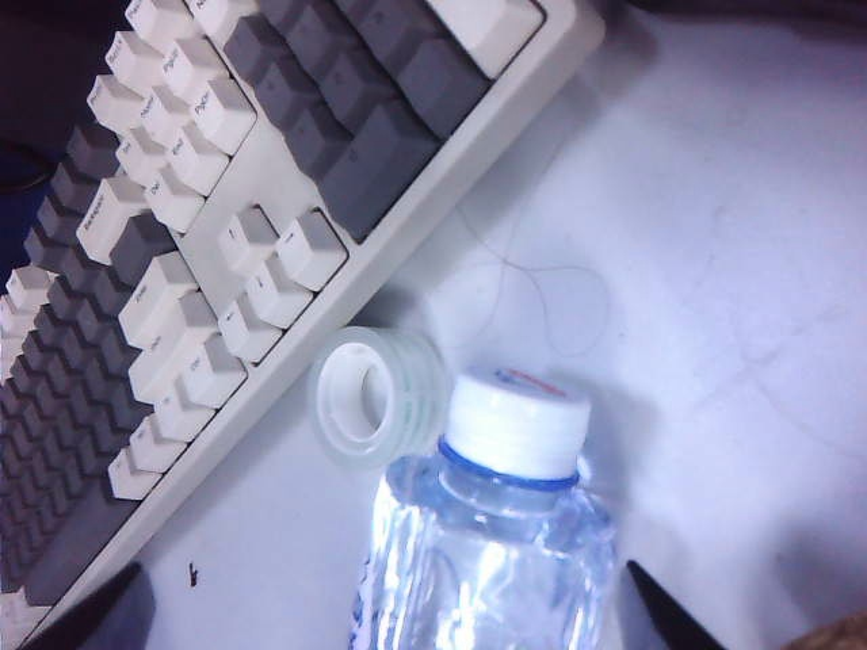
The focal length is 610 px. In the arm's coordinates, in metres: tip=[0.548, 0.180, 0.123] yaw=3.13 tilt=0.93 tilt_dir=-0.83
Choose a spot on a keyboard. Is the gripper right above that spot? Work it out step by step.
Keyboard: pixel (275, 148)
Going straight down, the gripper lands at: (552, 514)
Offset right in the image ≈ -0.090 m
Offset up in the image ≈ 0.096 m
Image right, in the arm's axes = (cos(yaw), sin(yaw)) = (cos(3.13), sin(3.13)) = (-1.000, 0.012)
Image up, in the arm's axes = (-sin(yaw), cos(yaw)) = (-0.012, -1.000)
Move = offset right × image right + offset up × image up = -0.090 × (-1.000, 0.012) + 0.096 × (-0.012, -1.000) = (0.089, -0.097) m
New position = tip + move = (0.548, 0.180) + (0.089, -0.097) = (0.637, 0.083) m
Length of the move = √(0.089² + (-0.097)²) = 0.132 m
Lined up (within 0.02 m)? 0.132 ≥ 0.02, so no
